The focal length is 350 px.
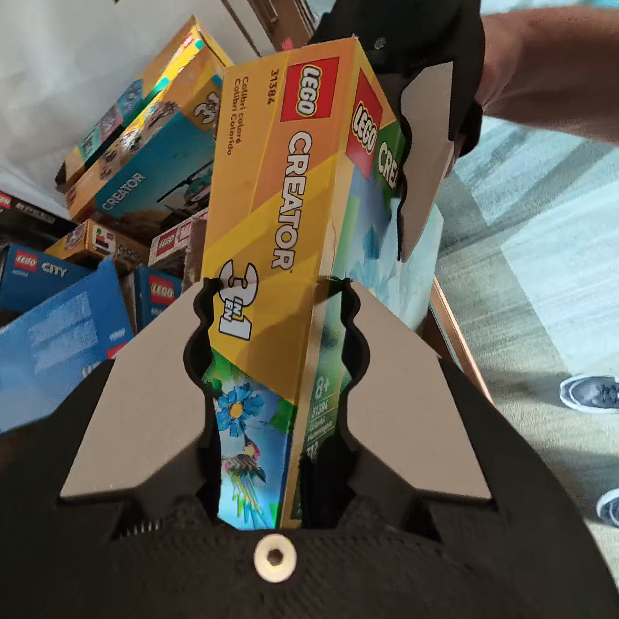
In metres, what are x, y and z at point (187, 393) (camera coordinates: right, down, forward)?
(-0.029, 0.020, 0.078)

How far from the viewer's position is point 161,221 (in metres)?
0.47

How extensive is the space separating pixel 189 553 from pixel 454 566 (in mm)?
38

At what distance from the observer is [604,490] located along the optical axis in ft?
3.87

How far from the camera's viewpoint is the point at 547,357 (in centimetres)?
132.9

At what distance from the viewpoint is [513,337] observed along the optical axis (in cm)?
138.9

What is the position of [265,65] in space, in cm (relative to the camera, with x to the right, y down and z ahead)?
(-1.8, -9.6, 13.8)

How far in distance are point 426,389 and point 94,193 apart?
0.46 m

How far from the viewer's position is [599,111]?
28.2 cm

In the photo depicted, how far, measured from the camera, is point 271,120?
5.38 inches

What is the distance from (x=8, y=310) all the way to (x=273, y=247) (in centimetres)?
32.4

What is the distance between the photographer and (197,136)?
382 mm

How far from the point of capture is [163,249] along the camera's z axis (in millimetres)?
383

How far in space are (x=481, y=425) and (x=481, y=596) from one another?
3.5 centimetres

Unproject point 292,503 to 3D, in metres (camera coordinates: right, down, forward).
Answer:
(-0.008, 0.080, 0.140)

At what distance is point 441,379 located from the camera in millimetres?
88
